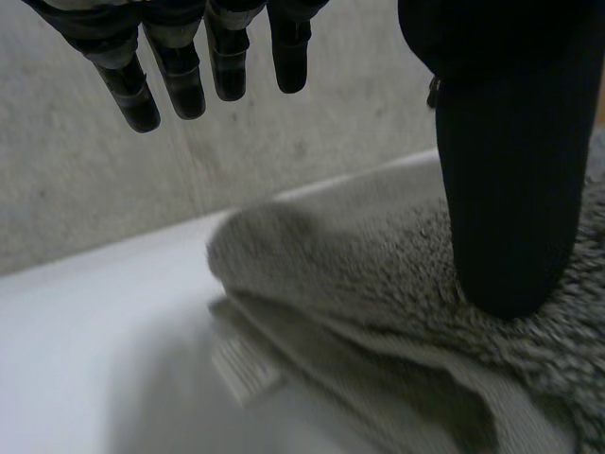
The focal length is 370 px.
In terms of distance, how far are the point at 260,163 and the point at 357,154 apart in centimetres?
21.5

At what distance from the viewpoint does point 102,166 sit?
1.815ft

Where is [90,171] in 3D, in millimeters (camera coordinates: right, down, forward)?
(-316, -87, 547)

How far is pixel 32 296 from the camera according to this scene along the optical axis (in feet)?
1.44

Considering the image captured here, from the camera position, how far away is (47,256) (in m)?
0.54

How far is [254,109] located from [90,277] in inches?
14.87

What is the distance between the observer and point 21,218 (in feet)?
1.69

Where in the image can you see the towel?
(358, 284)

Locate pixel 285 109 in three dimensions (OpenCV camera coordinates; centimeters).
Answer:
(-3.2, -22.1, 67.8)

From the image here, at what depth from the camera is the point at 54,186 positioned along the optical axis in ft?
1.73

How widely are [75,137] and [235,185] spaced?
250 millimetres

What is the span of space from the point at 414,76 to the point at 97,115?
2.065 feet

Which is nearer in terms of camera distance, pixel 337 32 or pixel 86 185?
pixel 86 185

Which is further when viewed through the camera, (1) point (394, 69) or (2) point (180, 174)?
(1) point (394, 69)

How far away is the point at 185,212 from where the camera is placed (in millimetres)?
620

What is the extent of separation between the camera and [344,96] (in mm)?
732

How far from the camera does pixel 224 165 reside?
64.0cm

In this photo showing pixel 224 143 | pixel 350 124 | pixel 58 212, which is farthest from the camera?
pixel 350 124
